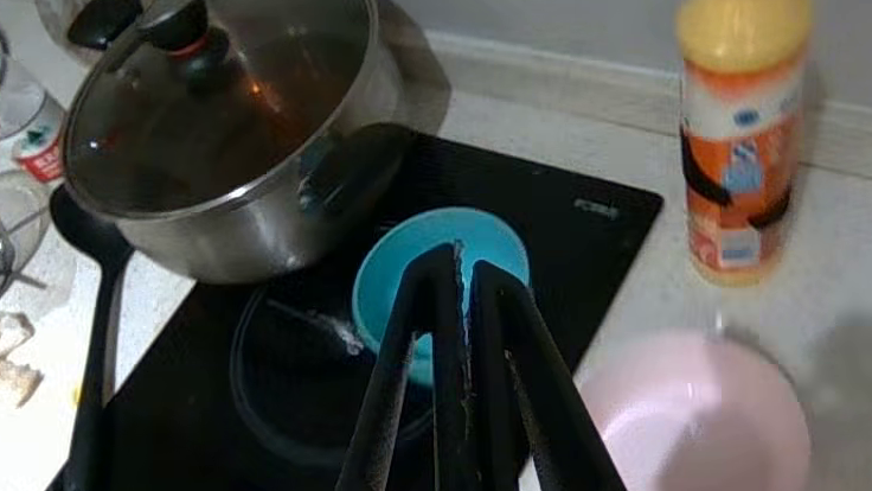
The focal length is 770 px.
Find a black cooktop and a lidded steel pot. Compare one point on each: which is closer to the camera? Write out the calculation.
Black cooktop: at (333, 428), depth ≈ 50.9 cm
Lidded steel pot: at (226, 120), depth ≈ 57.4 cm
Depths: 50.9 < 57.4
Answer: black cooktop
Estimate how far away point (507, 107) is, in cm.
58.1
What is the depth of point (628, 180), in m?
0.512
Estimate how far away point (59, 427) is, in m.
0.563
